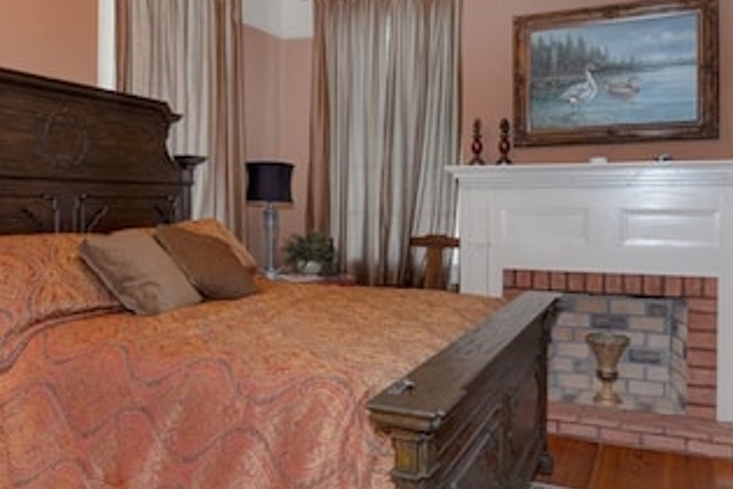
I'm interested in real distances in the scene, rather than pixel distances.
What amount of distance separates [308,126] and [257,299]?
2773 mm

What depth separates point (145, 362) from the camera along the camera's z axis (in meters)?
2.04

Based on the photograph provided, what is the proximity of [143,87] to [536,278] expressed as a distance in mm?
2622

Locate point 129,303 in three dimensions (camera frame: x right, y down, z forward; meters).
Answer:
(-0.89, 0.22, 2.64)

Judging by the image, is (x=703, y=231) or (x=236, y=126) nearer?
(x=703, y=231)

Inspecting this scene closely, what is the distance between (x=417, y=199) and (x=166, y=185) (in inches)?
75.1

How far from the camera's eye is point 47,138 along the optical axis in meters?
3.13

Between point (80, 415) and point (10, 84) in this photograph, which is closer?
point (80, 415)

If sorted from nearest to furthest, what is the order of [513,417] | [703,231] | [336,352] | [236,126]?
[336,352] < [513,417] < [703,231] < [236,126]

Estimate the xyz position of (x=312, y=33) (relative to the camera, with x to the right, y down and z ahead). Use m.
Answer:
(-0.43, -1.67, 5.49)

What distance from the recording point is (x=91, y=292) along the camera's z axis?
2.62 meters

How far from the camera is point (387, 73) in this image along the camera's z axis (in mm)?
5229

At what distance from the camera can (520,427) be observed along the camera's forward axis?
112 inches

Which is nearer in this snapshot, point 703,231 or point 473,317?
point 473,317

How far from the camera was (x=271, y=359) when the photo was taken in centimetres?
196

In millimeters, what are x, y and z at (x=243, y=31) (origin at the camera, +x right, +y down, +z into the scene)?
(-914, -1571, 5081)

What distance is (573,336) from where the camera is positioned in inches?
181

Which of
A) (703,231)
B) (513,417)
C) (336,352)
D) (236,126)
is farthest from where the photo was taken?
(236,126)

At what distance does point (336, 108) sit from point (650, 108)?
2213 mm

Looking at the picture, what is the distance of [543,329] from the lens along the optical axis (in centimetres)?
329

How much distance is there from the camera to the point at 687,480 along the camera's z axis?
3583 millimetres

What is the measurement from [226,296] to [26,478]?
1144mm

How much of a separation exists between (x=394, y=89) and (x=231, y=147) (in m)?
1.27
